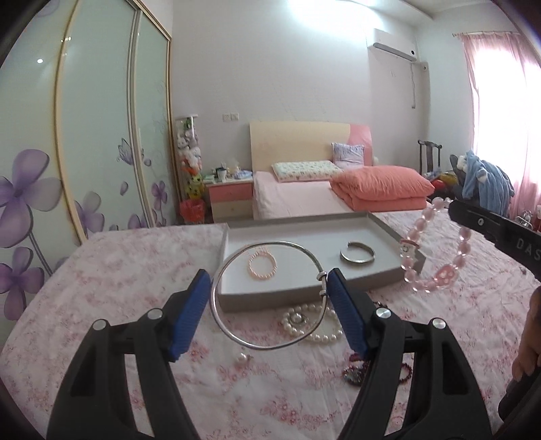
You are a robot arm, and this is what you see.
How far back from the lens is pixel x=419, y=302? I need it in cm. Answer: Maybe 23 cm.
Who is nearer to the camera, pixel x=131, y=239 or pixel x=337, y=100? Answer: Pixel x=131, y=239, it seems.
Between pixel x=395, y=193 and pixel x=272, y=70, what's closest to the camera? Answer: The closer one is pixel x=395, y=193.
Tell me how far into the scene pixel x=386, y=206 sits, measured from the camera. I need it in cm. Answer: Somewhere near 124 cm.
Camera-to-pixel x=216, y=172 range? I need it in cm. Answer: Looks like 211 cm.
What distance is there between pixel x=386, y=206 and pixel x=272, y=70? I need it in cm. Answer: Looks like 188 cm.
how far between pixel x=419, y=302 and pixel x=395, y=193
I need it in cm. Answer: Approximately 119 cm.
